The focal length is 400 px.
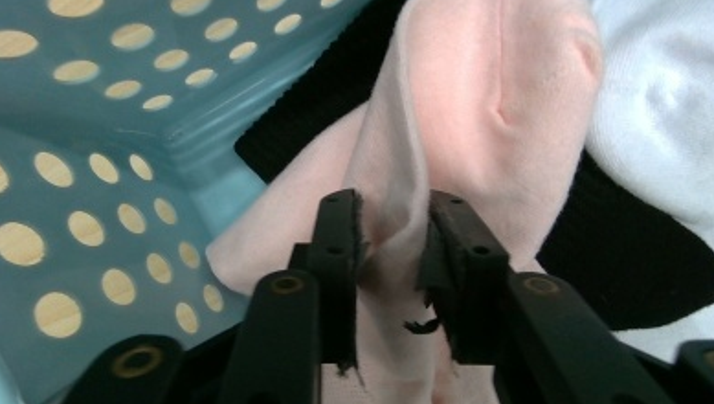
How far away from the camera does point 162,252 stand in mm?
110

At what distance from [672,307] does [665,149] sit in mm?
44

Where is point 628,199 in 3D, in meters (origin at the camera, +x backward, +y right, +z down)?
(-0.110, 0.076, -0.001)

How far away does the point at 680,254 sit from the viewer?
0.360ft

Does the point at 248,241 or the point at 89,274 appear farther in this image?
the point at 248,241

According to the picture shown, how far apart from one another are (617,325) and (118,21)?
0.475 ft

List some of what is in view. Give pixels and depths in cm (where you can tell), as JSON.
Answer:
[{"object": "black cloth", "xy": [630, 250], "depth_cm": 11.0}, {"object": "pink sock", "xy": [483, 101]}]

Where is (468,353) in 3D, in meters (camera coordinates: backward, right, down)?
(-0.074, 0.021, 0.028)

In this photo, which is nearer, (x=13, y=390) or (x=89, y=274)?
(x=13, y=390)

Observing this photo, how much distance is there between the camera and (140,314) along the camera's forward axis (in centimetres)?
9.3

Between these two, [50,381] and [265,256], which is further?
[265,256]

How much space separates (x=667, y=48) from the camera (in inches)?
3.97

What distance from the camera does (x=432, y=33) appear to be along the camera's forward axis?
91mm

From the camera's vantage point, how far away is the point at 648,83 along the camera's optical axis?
0.104 m

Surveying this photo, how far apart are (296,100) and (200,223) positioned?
53mm

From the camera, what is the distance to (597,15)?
108mm

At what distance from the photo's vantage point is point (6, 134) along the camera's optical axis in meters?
0.082
